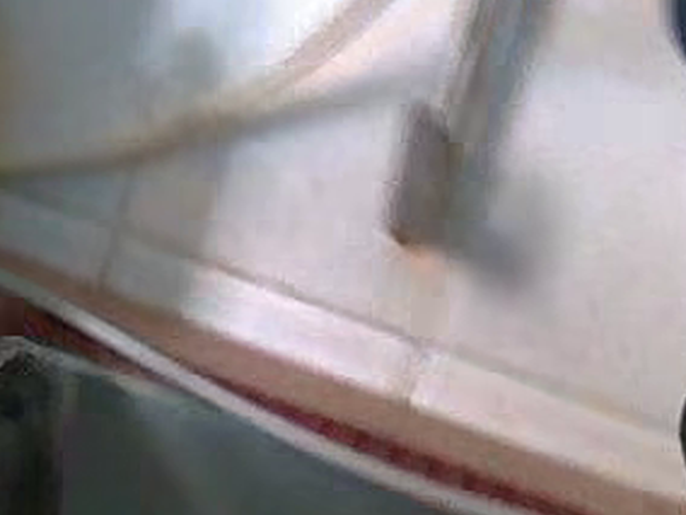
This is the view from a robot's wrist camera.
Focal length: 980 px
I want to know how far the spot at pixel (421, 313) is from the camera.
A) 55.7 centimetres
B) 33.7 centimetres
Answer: A
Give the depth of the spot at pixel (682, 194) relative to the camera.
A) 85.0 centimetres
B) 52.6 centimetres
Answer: B
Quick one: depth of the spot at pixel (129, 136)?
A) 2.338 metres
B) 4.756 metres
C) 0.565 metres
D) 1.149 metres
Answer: C
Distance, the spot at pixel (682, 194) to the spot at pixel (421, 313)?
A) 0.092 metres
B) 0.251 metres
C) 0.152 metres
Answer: C
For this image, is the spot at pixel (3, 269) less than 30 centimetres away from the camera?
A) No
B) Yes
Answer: A
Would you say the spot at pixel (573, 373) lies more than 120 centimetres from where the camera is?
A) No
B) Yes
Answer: A
